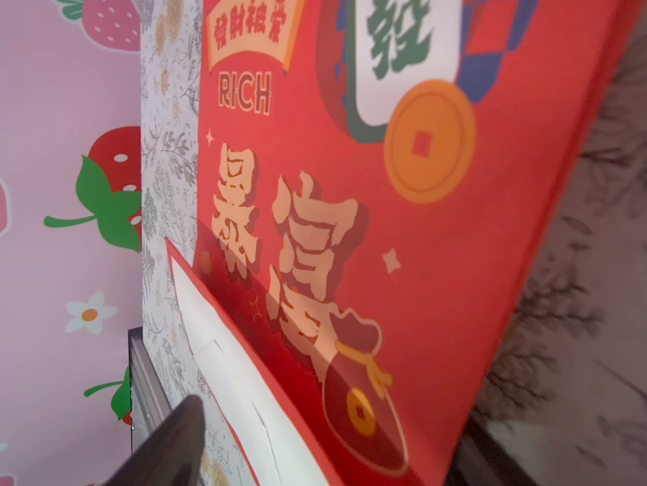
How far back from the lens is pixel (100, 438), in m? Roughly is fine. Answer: Around 0.51 metres.
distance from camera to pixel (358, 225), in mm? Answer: 109 millimetres.
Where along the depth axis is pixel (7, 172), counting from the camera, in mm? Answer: Somewhere near 331 millimetres.
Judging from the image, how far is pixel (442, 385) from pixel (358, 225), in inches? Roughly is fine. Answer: Straight line: 2 inches.
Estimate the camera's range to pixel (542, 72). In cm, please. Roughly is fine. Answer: Somewhere near 7 centimetres.
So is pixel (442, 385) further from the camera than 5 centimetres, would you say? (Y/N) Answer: Y
